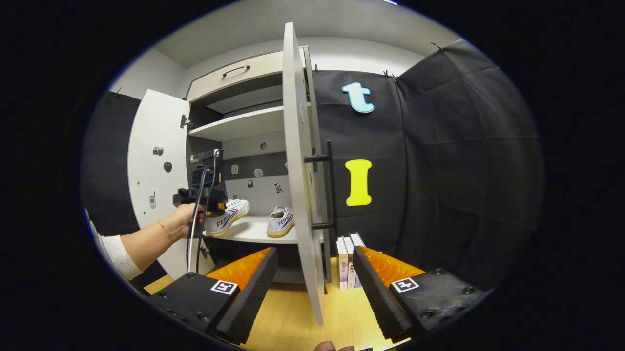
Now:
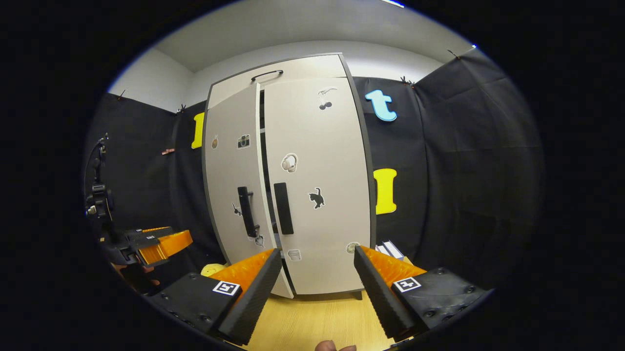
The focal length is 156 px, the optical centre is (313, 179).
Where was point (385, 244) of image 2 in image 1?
[351, 236]
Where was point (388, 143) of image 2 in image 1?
[363, 134]
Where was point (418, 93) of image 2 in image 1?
[400, 86]
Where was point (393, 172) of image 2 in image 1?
[368, 164]
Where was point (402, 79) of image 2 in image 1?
[385, 72]
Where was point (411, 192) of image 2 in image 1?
[388, 184]
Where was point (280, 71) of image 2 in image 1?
[247, 66]
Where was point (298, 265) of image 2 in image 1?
hidden
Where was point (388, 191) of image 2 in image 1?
[363, 183]
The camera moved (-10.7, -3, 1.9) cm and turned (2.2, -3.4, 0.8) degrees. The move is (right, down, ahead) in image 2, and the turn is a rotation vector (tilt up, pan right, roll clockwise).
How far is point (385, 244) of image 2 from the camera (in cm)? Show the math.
Same point in image 1: (351, 236)
Lens distortion: too large to triangulate
Depth: about 59.2 cm
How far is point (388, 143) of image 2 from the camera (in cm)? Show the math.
Same point in image 1: (363, 134)
Lens distortion: too large to triangulate
Depth: about 89.2 cm
